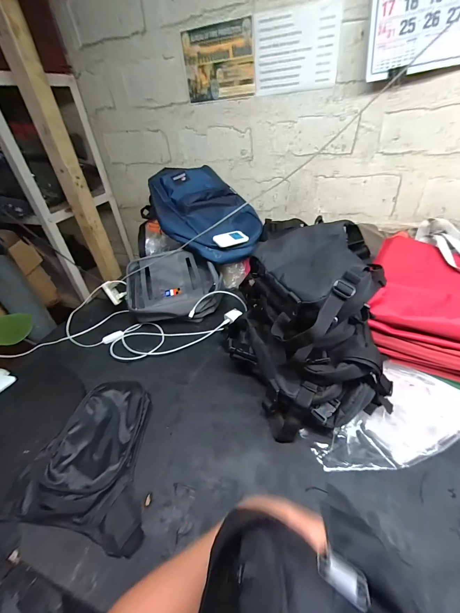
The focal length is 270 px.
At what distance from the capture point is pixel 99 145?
1.32 metres

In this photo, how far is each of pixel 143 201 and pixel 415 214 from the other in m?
1.29

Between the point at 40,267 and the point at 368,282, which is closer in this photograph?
the point at 368,282

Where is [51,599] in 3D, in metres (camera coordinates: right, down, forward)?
(-0.378, 0.621, 0.569)

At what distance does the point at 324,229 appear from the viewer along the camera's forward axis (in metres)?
0.61

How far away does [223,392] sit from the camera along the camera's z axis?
65.3 centimetres

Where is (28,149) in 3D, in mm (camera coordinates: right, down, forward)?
(-779, -608, 1038)

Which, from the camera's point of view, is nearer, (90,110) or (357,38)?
(357,38)

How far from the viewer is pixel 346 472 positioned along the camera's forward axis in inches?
18.73

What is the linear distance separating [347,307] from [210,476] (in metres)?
0.39

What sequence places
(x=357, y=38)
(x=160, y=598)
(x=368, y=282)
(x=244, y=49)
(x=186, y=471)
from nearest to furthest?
(x=160, y=598) < (x=368, y=282) < (x=186, y=471) < (x=357, y=38) < (x=244, y=49)

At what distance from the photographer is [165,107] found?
1.15 m

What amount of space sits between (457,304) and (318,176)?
77.1 centimetres

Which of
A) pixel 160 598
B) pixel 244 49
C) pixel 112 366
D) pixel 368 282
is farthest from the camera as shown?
pixel 244 49

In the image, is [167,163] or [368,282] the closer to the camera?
[368,282]

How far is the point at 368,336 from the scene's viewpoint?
528 millimetres

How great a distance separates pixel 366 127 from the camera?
3.113ft

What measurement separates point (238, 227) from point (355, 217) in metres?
0.55

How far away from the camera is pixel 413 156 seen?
0.95m

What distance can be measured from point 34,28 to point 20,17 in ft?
0.70

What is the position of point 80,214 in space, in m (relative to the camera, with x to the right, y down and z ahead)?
(-0.608, -0.376, 1.091)

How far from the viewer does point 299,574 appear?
0.19m

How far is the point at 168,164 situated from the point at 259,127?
17.85 inches
